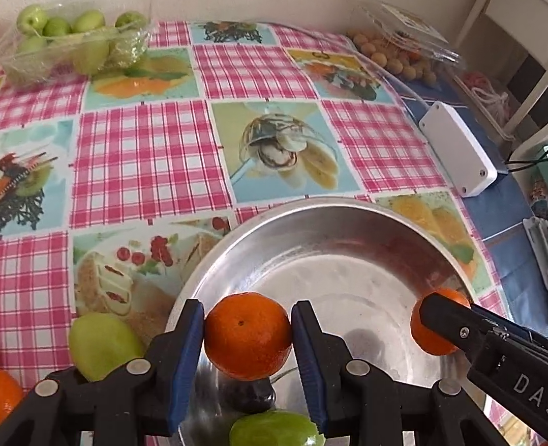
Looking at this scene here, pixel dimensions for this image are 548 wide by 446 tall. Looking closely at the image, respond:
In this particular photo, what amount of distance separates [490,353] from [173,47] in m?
0.406

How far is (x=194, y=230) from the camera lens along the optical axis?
212 mm

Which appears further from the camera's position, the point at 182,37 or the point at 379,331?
the point at 182,37

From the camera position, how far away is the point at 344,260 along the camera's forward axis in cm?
22.8

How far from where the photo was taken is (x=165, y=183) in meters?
0.227

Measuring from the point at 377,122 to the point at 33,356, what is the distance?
0.387 metres

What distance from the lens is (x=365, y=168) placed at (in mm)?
289

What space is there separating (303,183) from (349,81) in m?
0.189

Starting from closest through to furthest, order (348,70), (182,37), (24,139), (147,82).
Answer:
(24,139), (147,82), (182,37), (348,70)

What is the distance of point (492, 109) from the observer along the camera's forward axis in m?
0.472

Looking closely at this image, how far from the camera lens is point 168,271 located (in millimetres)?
193

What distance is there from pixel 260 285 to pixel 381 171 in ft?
0.570

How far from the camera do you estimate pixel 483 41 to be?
474 millimetres

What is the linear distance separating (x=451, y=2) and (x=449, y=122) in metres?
0.353

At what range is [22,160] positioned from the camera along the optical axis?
0.659ft

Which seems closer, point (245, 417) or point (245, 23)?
point (245, 417)

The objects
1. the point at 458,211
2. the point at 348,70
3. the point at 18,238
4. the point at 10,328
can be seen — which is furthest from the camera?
the point at 348,70

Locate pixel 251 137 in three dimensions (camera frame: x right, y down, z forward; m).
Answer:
(-0.019, -0.076, 0.271)

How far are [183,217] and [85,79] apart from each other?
0.205 m

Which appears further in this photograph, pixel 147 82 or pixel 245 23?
pixel 245 23

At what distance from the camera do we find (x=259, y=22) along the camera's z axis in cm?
40.1

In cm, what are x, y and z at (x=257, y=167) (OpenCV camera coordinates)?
(-1.3, -4.6, 25.6)

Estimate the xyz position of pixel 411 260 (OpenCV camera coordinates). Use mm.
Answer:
(109, 29, 229)
